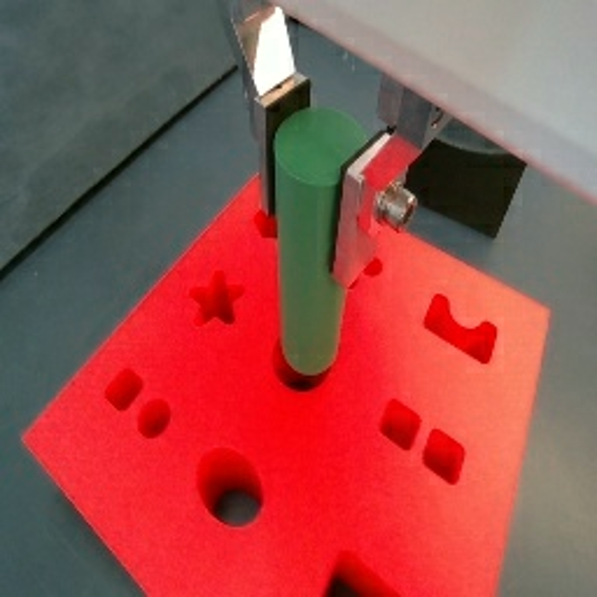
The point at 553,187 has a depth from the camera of 37.6 centimetres.
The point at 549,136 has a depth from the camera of 6.1 centimetres.
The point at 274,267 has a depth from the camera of 25.5 centimetres.
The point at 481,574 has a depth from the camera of 16.2 centimetres.
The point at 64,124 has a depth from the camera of 36.0 centimetres.
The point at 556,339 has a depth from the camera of 28.2 centimetres.
